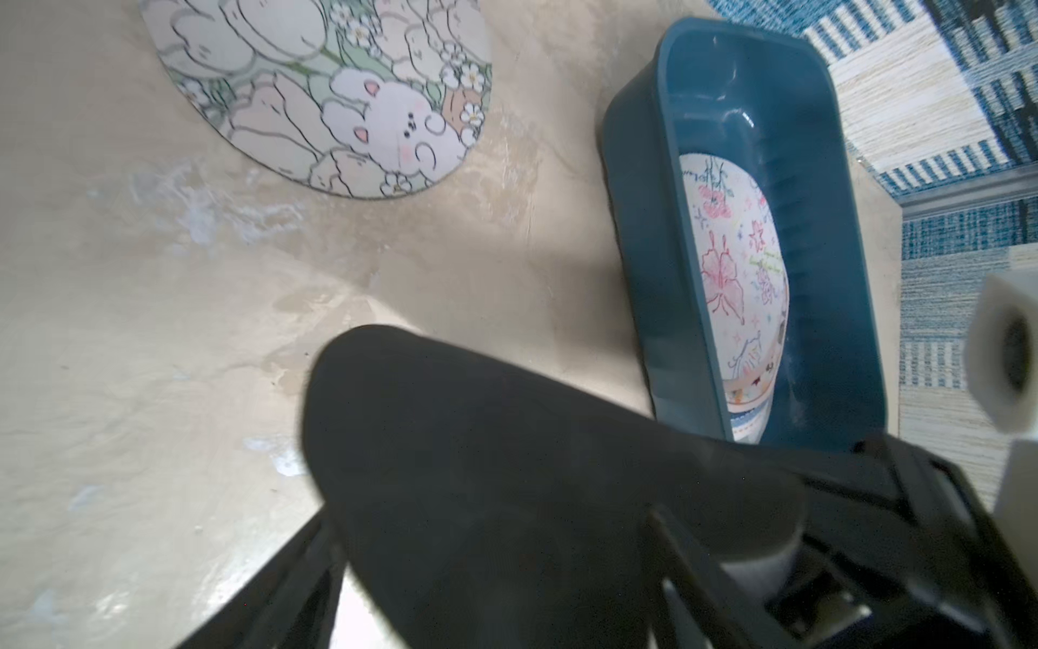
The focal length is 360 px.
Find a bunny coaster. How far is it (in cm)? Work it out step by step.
Position in the image: (338, 95)
Edge pixels: (186, 99), (488, 99)
Apparent span = 488 - 186 = 302 px
Actual span ≈ 15.4 cm
Distance = focal length × actual span / apparent span = 360 × 15.4 / 302 = 18.4 cm
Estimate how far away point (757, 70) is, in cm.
30.0
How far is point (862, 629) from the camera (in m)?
0.11
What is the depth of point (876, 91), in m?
0.45
